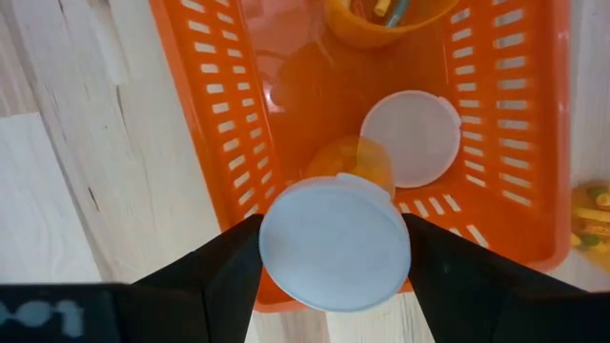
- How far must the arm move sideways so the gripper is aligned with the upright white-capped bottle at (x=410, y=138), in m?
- right: 0.037 m
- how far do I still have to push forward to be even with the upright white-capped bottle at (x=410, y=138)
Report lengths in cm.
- 4.2 cm
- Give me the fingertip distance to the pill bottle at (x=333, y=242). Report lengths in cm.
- 3.1 cm
